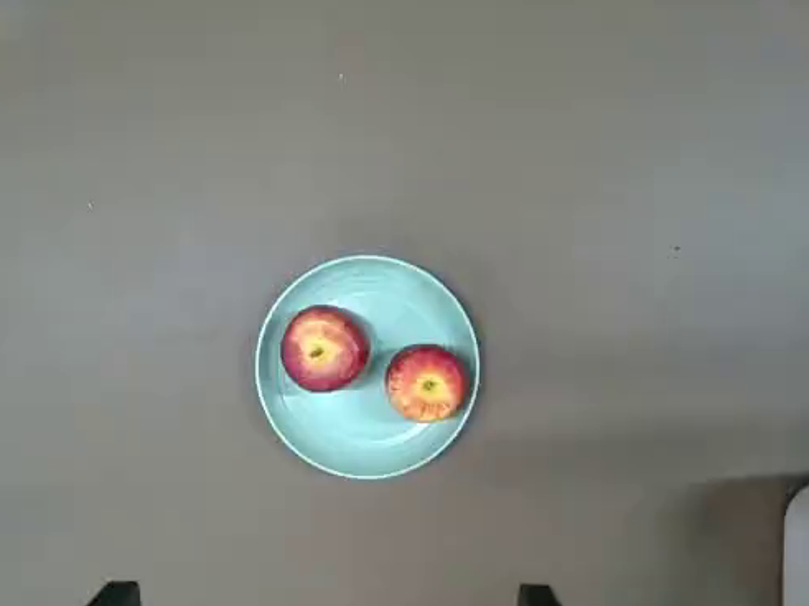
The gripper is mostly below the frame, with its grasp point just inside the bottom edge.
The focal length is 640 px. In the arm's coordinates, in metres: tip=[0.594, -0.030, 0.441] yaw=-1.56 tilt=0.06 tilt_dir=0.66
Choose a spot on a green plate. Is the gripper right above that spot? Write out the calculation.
Green plate: pixel (348, 430)
Going straight down, the gripper lands at: (383, 404)
Offset right in the image ≈ -0.032 m
Offset up in the image ≈ -0.024 m
Image right, in the arm's axes = (cos(yaw), sin(yaw)) = (cos(-1.56), sin(-1.56)) = (0.011, -1.000)
Image up, in the arm's axes = (-sin(yaw), cos(yaw)) = (1.000, 0.011)
Move = offset right × image right + offset up × image up = -0.032 × (0.011, -1.000) + (-0.024) × (1.000, 0.011) = (-0.024, 0.032) m
Target = tip + move = (0.594, -0.030) + (-0.024, 0.032) = (0.570, 0.002) m
Length of the move = √((-0.024)² + 0.032²) = 0.040 m
Lined up (within 0.02 m)? 0.040 ≥ 0.02, so no
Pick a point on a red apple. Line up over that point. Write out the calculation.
Red apple: pixel (325, 348)
Going straight down, the gripper lands at: (383, 404)
Offset right in the image ≈ -0.045 m
Offset up in the image ≈ 0.053 m
Image right, in the arm's axes = (cos(yaw), sin(yaw)) = (cos(-1.56), sin(-1.56)) = (0.011, -1.000)
Image up, in the arm's axes = (-sin(yaw), cos(yaw)) = (1.000, 0.011)
Move = offset right × image right + offset up × image up = -0.045 × (0.011, -1.000) + 0.053 × (1.000, 0.011) = (0.053, 0.046) m
Target = tip + move = (0.594, -0.030) + (0.053, 0.046) = (0.647, 0.016) m
Length of the move = √(0.053² + 0.046²) = 0.070 m
Lined up before moving (within 0.02 m)? 0.070 ≥ 0.02, so no
